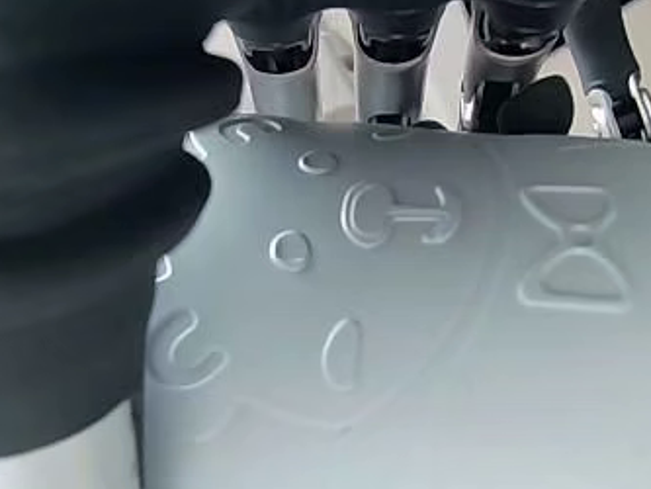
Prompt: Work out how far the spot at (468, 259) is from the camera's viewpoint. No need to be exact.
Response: 0.09 m

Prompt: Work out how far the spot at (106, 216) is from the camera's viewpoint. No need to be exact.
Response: 0.06 m

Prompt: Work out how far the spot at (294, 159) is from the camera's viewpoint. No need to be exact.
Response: 0.10 m

